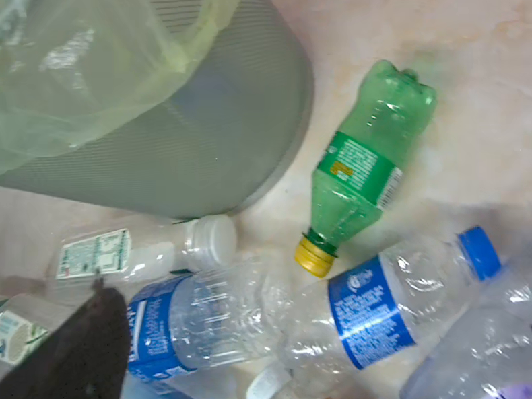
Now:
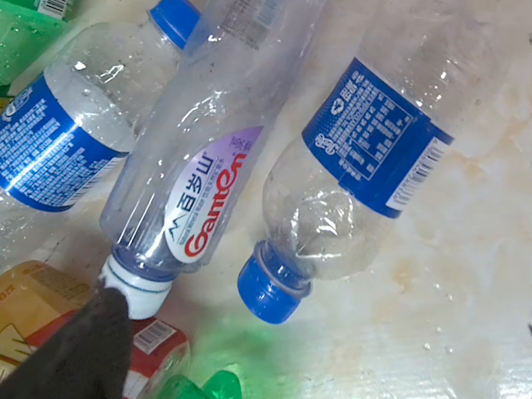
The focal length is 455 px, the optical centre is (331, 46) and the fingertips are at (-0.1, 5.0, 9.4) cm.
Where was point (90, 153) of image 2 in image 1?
[401, 339]
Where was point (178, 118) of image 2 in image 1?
[480, 349]
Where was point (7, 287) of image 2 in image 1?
out of view
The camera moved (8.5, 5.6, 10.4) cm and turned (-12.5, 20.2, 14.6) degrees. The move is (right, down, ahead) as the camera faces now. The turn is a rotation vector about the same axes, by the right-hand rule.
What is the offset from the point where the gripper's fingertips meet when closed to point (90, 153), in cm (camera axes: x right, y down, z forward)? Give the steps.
In image 1: (401, 339)
Lens distortion: small
With the camera's turn undone = (401, 339) rotated by (12.5, -20.2, -14.6) degrees = (293, 207)
Disparity in x = 293 − 90 = 203 px
Pixels from centre = 293 − 331 = -38 px
Depth = (focal length × move right − pixels from centre × move ahead) / disparity = (455 × 8.5 − (-38) × 10.4) / 203 = (3867.5 − (-395.2)) / 203 = 4262.7 / 203 = 21.0 cm
Right of the camera ≈ -11.1 cm
Down from the camera ≈ 4.6 cm
From the fingertips = (right, down, depth) − fingertips = (-11.1, 4.6, 21.0) − (-0.1, 5.0, 9.4) = (-11.0, -0.4, 11.6) cm
Between the fingers? no
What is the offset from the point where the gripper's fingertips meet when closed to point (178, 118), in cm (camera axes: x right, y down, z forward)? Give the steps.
In image 1: (480, 349)
Lens distortion: small
With the camera's turn undone = (480, 349) rotated by (12.5, -20.2, -14.6) degrees = (357, 188)
Disparity in x = 357 − 178 = 179 px
Pixels from centre = 357 − 331 = 26 px
Depth = (focal length × move right − pixels from centre × move ahead) / disparity = (455 × 8.5 − 26 × 10.4) / 179 = (3867.5 − 270.4) / 179 = 3597.1 / 179 = 20.1 cm
Right of the camera ≈ -6.7 cm
Down from the camera ≈ 3.0 cm
From the fingertips = (right, down, depth) − fingertips = (-6.7, 3.0, 20.1) − (-0.1, 5.0, 9.4) = (-6.6, -2.0, 10.7) cm
Between the fingers? no
